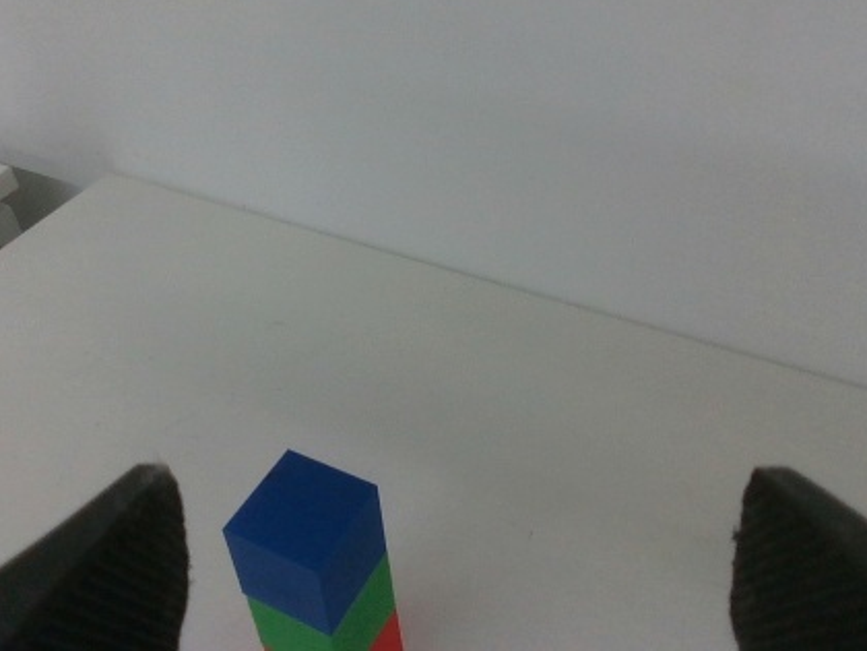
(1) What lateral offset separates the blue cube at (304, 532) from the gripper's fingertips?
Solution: Left: 2.1 inches
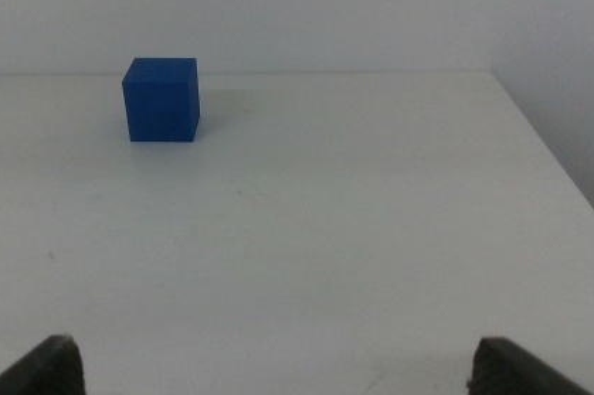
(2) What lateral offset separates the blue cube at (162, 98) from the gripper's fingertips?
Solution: Left: 2.8 inches
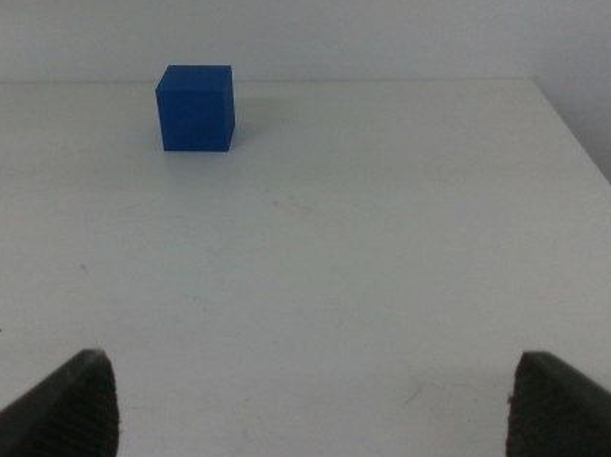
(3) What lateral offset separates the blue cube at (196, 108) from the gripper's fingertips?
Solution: Left: 2.8 inches
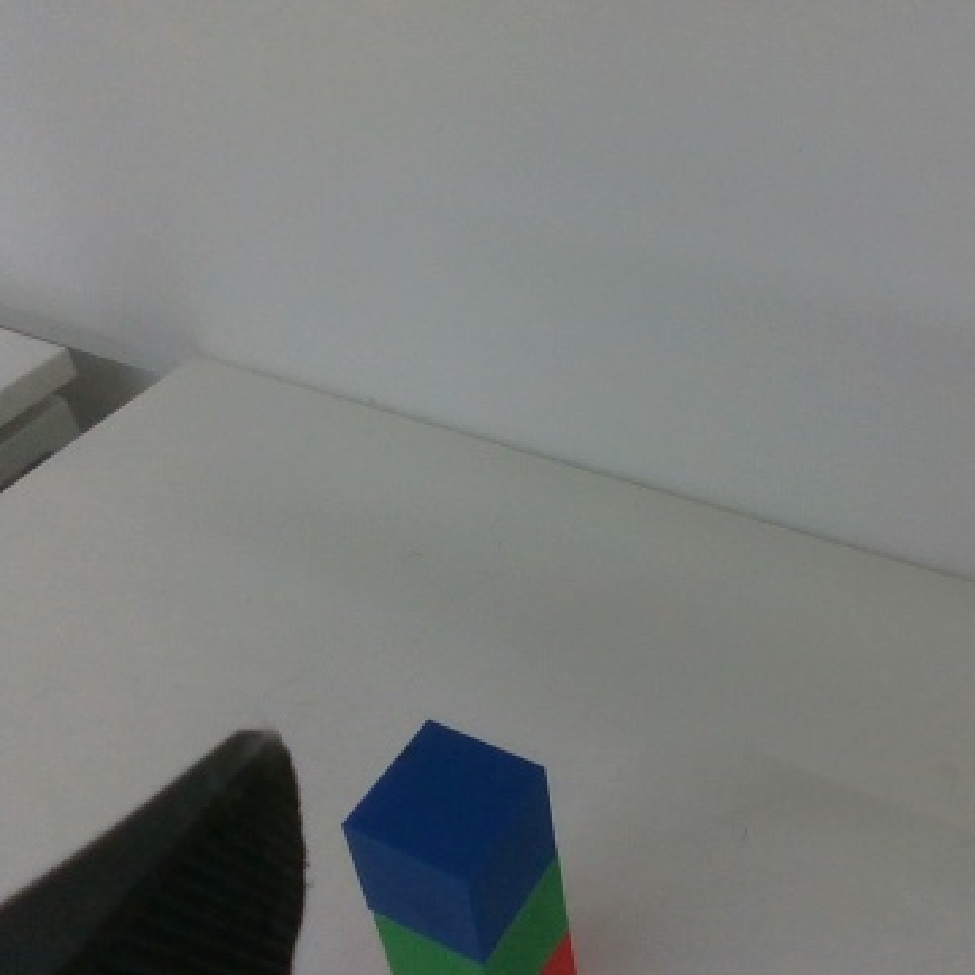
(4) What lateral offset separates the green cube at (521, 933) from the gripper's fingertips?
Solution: Left: 1.3 inches
